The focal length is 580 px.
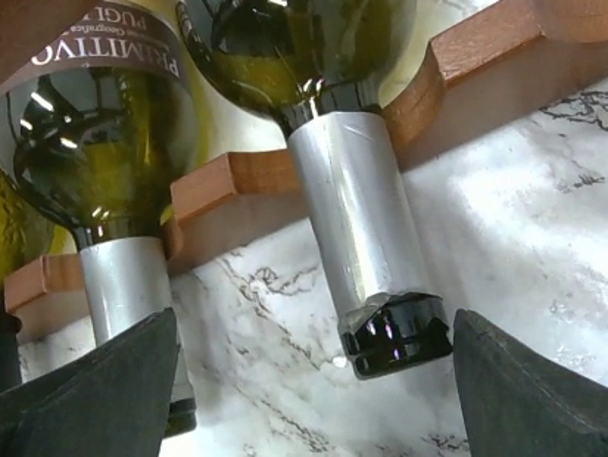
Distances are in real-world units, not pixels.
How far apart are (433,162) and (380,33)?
0.05m

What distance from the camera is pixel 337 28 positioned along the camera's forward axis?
153 mm

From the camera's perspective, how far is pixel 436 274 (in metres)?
0.18

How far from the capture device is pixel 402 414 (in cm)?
17.5

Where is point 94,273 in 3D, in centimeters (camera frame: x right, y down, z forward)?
(-7.1, 1.5, 19.9)

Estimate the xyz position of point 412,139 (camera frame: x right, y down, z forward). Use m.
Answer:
(0.032, -0.026, 0.169)

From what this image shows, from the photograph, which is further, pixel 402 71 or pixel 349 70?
pixel 402 71

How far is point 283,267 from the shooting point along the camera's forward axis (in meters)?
0.21

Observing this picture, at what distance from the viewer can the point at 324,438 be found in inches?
7.39

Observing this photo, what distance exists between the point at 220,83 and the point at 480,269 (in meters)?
0.10

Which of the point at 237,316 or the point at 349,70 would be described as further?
the point at 237,316

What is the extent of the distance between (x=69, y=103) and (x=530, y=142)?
147mm

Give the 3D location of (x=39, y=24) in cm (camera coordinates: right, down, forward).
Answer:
(-4.7, -3.6, 10.6)

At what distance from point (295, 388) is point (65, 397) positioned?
0.11 metres

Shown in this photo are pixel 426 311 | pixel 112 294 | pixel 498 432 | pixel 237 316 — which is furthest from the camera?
pixel 237 316

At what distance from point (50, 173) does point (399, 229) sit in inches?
4.71

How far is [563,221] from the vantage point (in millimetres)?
161

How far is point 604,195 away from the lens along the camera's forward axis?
0.16m

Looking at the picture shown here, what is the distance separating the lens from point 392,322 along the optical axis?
141mm

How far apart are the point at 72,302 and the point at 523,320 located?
0.18 meters

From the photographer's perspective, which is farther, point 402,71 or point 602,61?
point 402,71

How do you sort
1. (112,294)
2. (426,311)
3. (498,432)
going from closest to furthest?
(498,432) < (426,311) < (112,294)

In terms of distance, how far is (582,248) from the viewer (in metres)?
0.16
